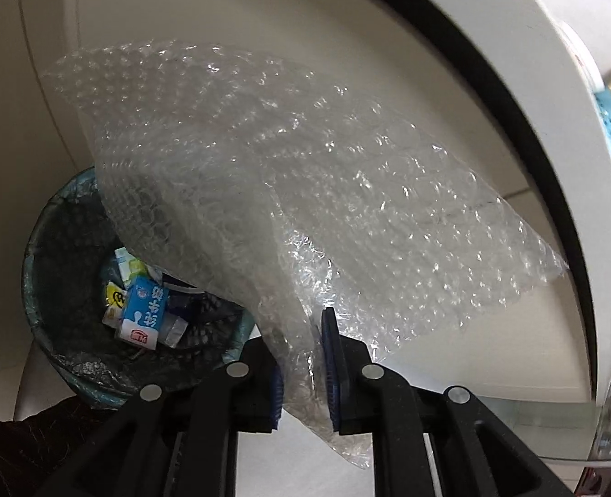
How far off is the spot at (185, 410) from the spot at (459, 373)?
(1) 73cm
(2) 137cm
(1)
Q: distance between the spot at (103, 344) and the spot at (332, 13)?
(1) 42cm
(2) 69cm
(1)
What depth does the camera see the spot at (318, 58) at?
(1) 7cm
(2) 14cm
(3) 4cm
(2)
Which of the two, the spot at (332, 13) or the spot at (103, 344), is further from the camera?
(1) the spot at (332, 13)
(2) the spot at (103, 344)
(2)
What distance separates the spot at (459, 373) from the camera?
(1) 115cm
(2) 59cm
(2)
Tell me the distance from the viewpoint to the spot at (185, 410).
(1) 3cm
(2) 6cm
(2)
